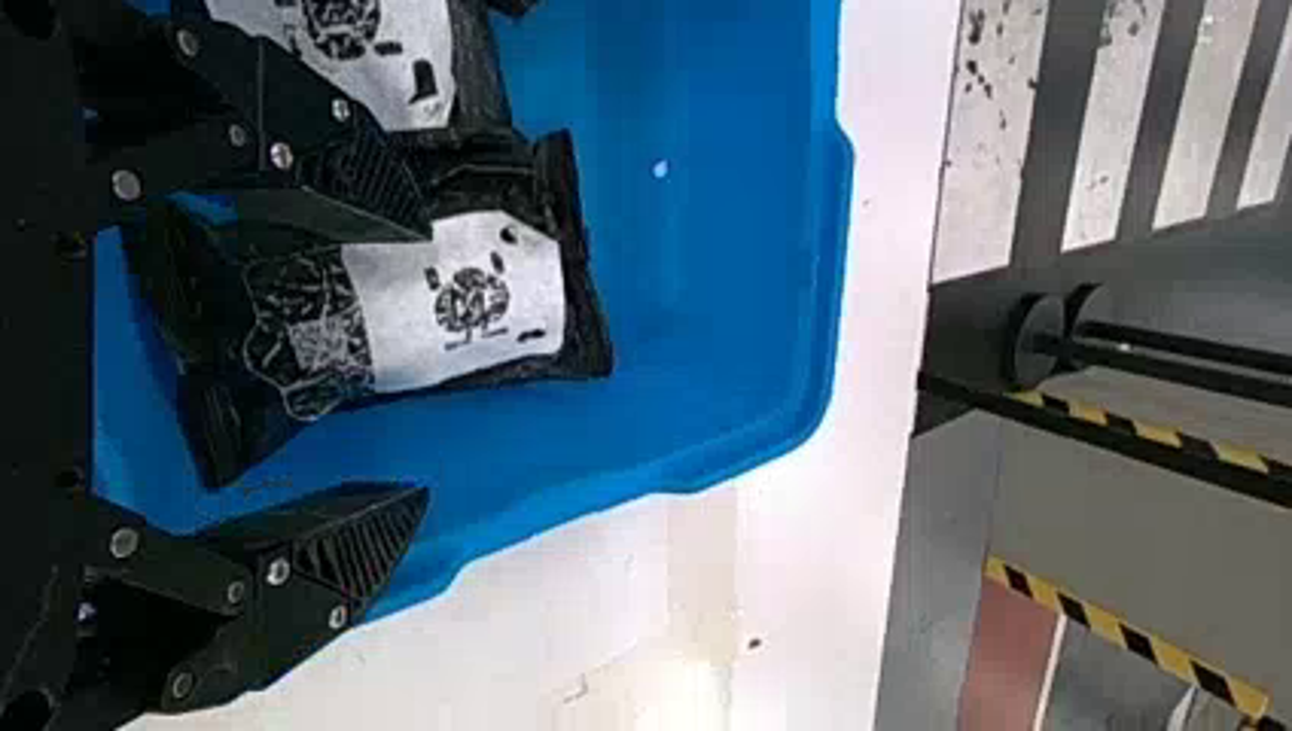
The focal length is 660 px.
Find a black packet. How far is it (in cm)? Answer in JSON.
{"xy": [257, 287], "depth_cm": 17.5}
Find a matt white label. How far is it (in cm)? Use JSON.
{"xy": [458, 293], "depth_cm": 20.2}
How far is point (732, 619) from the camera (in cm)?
39.4
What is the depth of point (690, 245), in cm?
28.1
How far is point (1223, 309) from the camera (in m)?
3.326
